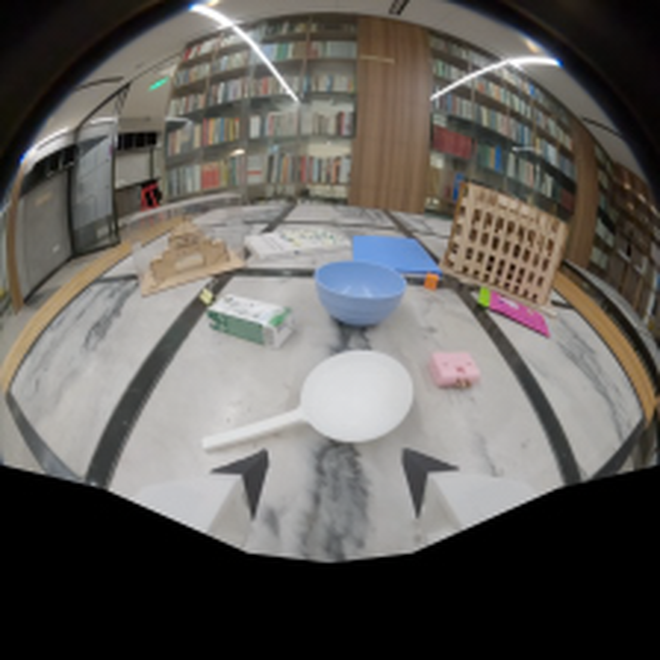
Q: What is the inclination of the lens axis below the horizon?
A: 35°
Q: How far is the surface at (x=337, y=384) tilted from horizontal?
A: 23°
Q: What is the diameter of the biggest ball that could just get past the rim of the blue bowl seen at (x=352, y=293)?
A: 142 millimeters
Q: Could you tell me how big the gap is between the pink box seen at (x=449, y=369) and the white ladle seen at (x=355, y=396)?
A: 65 millimeters
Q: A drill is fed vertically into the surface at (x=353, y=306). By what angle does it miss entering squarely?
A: 73°
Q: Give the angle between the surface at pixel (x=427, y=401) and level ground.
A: 0°
